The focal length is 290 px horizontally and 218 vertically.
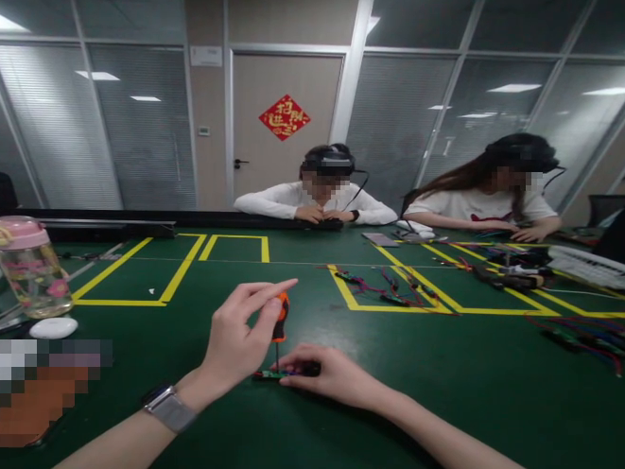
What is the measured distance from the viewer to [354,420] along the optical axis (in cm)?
29.4

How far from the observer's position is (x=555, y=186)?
3.989 meters

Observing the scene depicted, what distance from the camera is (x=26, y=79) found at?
2.639 metres

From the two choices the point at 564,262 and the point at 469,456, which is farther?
the point at 564,262

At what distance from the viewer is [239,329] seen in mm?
246

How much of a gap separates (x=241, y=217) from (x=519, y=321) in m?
1.163

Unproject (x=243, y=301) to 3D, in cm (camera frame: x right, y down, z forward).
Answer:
(-6.7, 8.6, 26.6)

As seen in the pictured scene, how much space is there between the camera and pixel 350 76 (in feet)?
9.395

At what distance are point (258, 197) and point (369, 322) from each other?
0.901 metres

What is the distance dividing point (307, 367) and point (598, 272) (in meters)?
0.834

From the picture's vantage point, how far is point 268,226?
133.2 centimetres

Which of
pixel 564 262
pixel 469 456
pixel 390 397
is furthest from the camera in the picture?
pixel 564 262

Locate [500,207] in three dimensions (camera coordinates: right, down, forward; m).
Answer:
(0.871, -0.156, 1.622)

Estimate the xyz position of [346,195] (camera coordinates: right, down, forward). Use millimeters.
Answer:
(135, -219, 1366)

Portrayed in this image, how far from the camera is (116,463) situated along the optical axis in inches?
6.79

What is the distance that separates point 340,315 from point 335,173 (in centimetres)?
90.3

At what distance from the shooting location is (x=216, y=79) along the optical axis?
268.0 cm

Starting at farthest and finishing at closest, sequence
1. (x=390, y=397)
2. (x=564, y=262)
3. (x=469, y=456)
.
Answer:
(x=564, y=262) > (x=390, y=397) > (x=469, y=456)

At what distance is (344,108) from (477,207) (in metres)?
2.088

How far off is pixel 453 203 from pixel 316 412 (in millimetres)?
1510

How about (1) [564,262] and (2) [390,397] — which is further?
(1) [564,262]

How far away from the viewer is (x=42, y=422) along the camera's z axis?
0.211m
